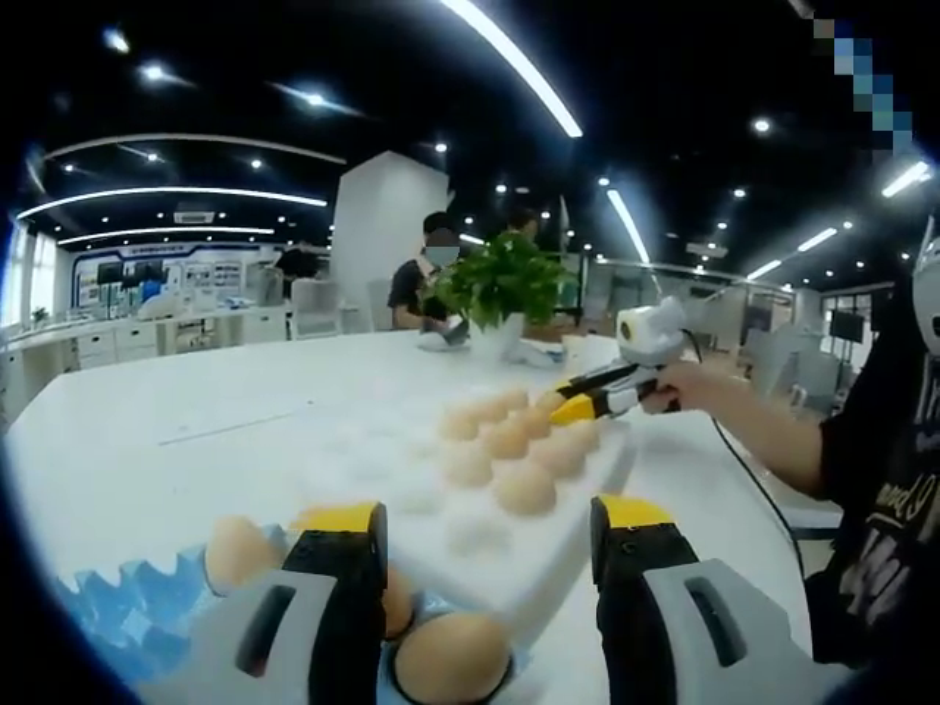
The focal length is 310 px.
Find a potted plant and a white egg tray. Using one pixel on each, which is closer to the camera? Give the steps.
Potted plant: pixel (501, 287), depth ≈ 70.1 cm
White egg tray: pixel (504, 564), depth ≈ 13.3 cm
Compare the depths: 13.3 < 70.1
Closer: white egg tray
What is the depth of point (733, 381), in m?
0.288
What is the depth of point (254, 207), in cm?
400.2
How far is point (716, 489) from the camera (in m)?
0.232
